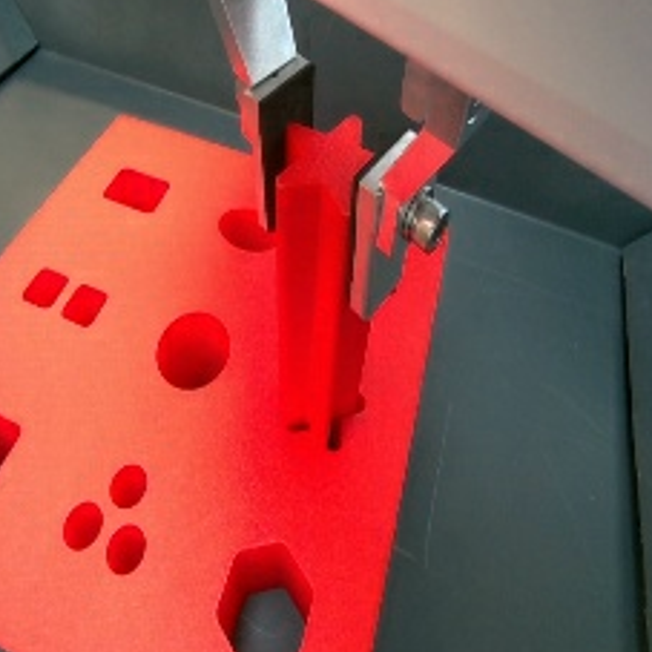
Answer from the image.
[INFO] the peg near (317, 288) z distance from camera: 143 mm
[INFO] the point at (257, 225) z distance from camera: 270 mm
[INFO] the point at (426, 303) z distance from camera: 239 mm
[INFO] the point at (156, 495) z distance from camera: 178 mm
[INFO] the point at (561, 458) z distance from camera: 256 mm
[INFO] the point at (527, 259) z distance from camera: 331 mm
